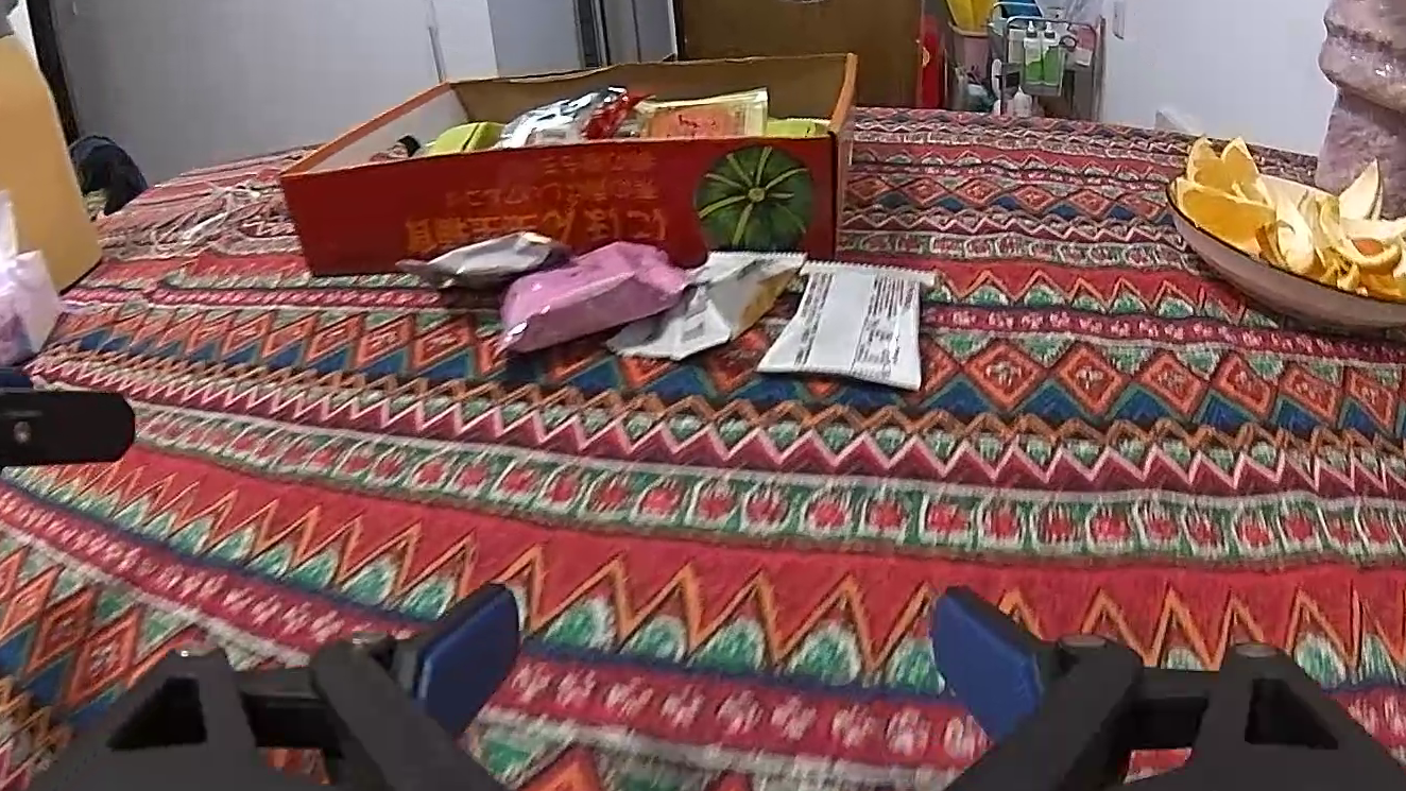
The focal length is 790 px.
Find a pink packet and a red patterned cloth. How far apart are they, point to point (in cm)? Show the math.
Pink packet: pixel (617, 285), depth ≈ 31.9 cm
Red patterned cloth: pixel (1160, 467), depth ≈ 24.0 cm
Offset across the image ≈ 20.5 cm
Depth offset = 31.9 − 24.0 = 7.9 cm
Total distance = √(offset across the image² + depth offset²) = √(20.5² + 7.9²) = 22.0 cm
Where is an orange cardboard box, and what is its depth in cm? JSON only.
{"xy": [369, 208], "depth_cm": 39.8}
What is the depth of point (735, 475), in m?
0.259
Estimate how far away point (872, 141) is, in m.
0.558
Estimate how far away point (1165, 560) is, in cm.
20.8
